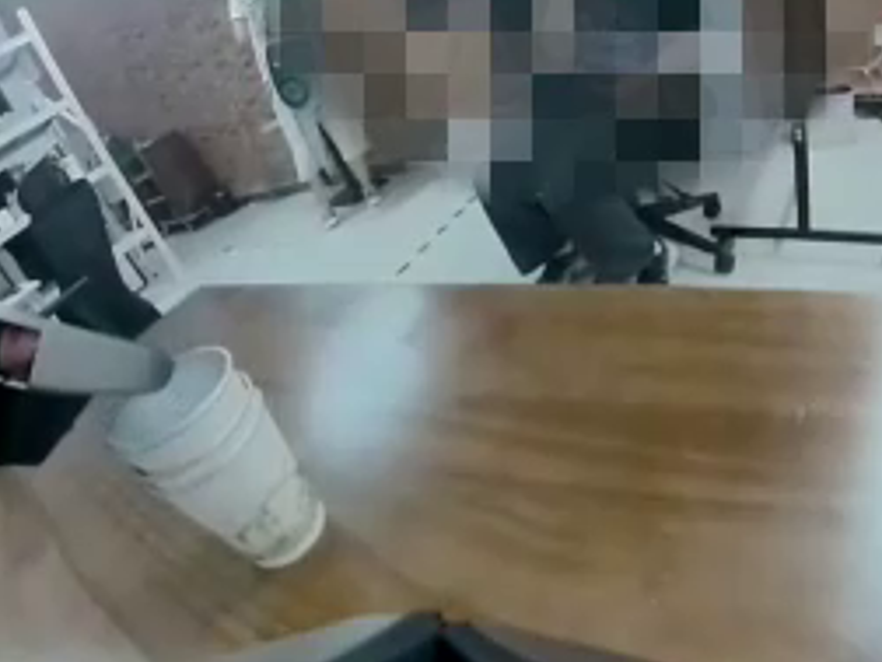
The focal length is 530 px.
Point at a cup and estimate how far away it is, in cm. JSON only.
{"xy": [229, 460], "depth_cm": 24.6}
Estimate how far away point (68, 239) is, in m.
1.666
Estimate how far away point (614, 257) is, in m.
1.391
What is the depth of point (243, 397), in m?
0.257
